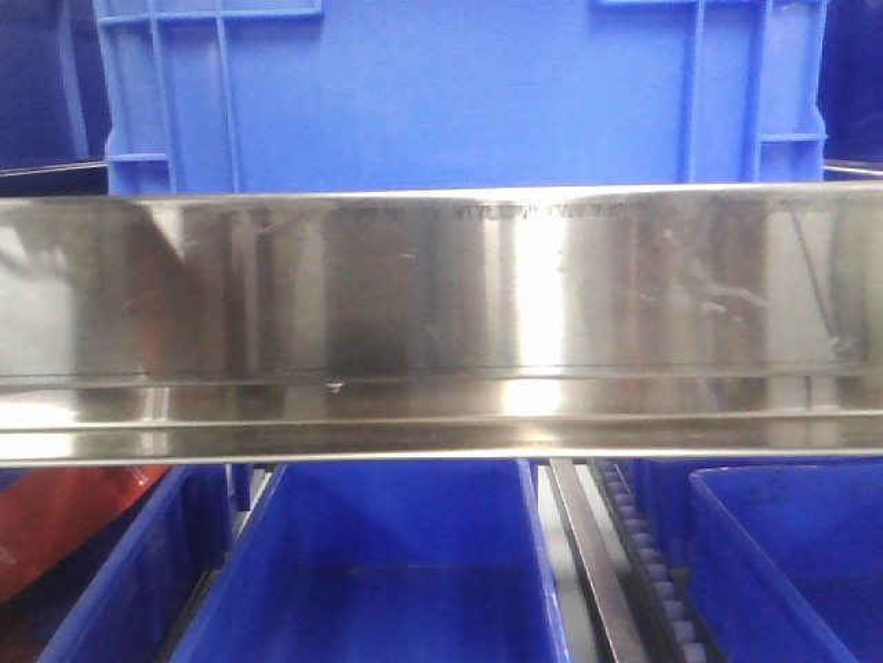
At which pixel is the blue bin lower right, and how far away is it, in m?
(784, 550), 0.857 m
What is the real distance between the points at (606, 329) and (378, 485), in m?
0.702
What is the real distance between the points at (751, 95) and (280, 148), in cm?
20.1
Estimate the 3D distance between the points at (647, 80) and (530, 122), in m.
0.052
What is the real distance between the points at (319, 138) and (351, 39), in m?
0.043
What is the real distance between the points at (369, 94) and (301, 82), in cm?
2.9
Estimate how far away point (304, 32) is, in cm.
28.3
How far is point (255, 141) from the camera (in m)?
0.295
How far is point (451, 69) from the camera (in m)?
0.287
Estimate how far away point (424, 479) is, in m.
0.897
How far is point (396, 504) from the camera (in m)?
0.912
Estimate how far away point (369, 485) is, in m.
0.901
